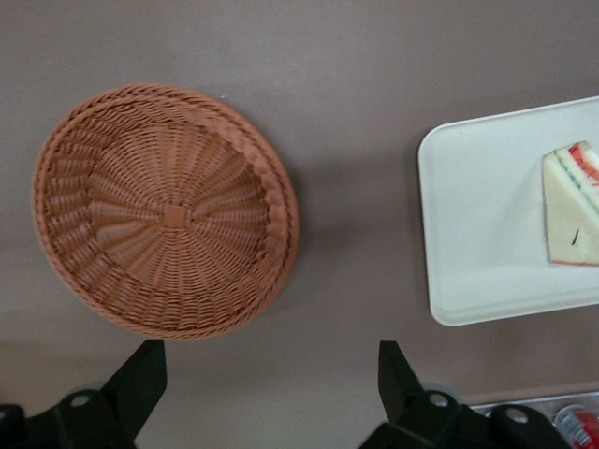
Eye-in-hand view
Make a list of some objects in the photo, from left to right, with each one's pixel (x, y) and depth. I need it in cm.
brown wicker basket: [162, 208]; 43.7 cm
white rectangular tray: [487, 257]; 46.4 cm

